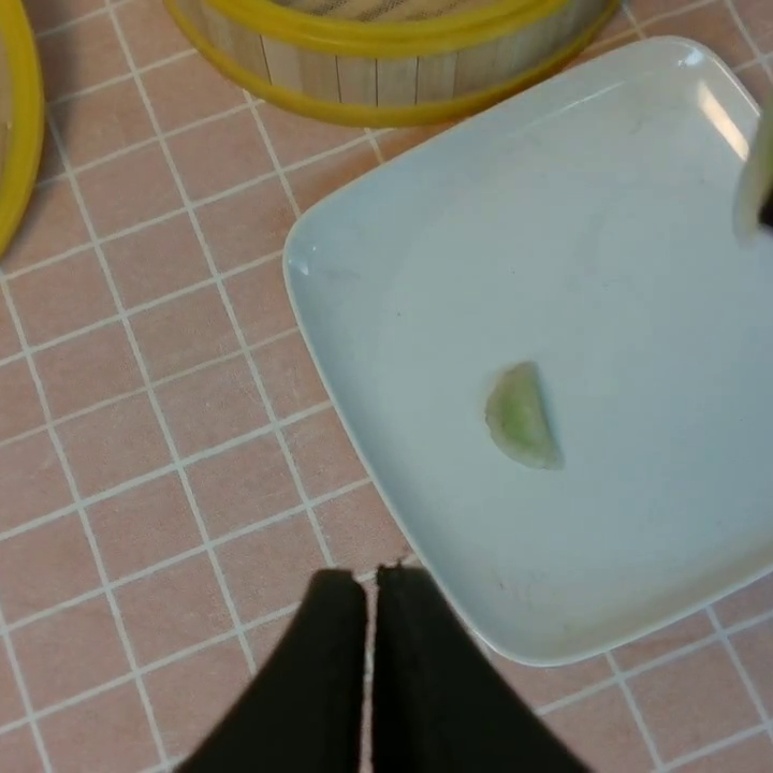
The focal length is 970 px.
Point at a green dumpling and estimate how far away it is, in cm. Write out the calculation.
Pixel: (518, 422)
Endpoints: (505, 372), (531, 467)
Span in pixels = √((531 − 505)² + (467 − 372)²) = 98 px
Real span ≈ 4.4 cm
Depth = focal length × real span ÷ span in pixels = 970 × 4.4 ÷ 98 = 43.6 cm
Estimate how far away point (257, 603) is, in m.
0.423
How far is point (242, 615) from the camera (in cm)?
42.2
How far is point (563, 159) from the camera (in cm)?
45.8
